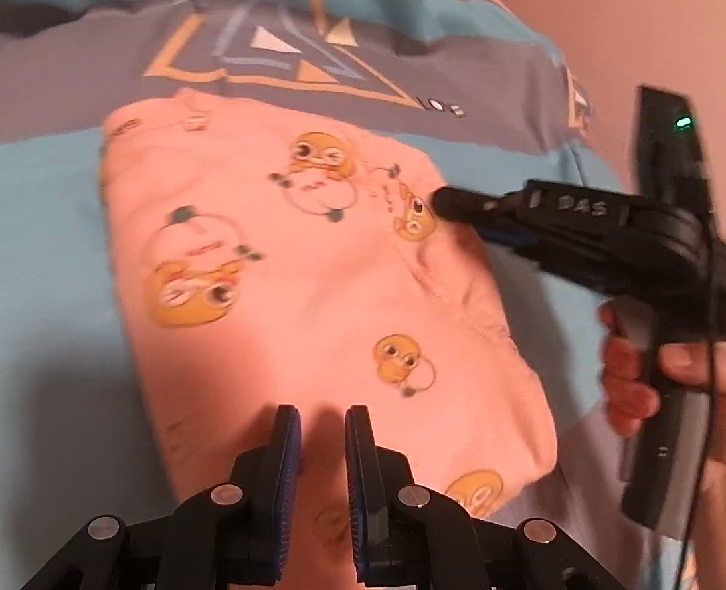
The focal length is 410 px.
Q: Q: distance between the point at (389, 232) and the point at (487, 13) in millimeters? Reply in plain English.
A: Around 411 mm.
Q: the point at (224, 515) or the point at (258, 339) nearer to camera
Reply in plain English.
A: That would be the point at (224, 515).
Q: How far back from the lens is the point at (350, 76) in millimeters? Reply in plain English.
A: About 317 mm.
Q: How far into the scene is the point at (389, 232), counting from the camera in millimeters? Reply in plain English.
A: That's 193 mm.
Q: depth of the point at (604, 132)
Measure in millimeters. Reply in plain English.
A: 931 mm, roughly.
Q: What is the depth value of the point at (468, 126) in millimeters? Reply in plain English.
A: It's 376 mm away.
